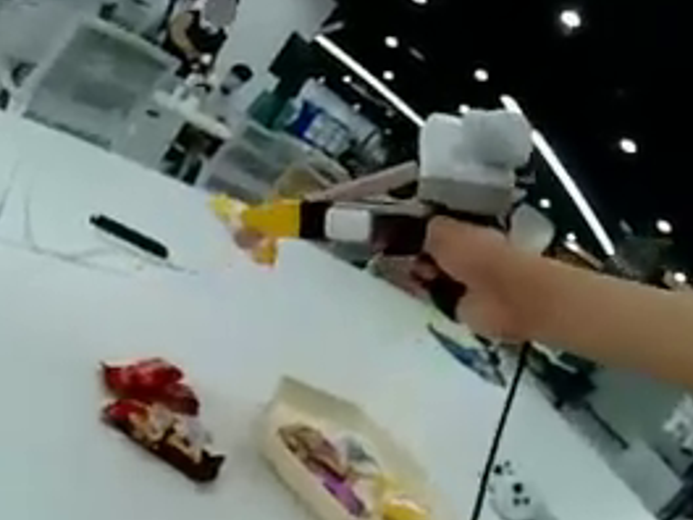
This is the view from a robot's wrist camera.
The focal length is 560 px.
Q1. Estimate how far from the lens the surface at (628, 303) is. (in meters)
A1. 0.323

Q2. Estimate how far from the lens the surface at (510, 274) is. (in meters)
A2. 0.352

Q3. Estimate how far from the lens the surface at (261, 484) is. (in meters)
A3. 0.410

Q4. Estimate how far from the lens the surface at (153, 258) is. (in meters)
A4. 0.706

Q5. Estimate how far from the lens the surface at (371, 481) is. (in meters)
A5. 0.501

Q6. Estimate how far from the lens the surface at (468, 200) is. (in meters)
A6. 0.365

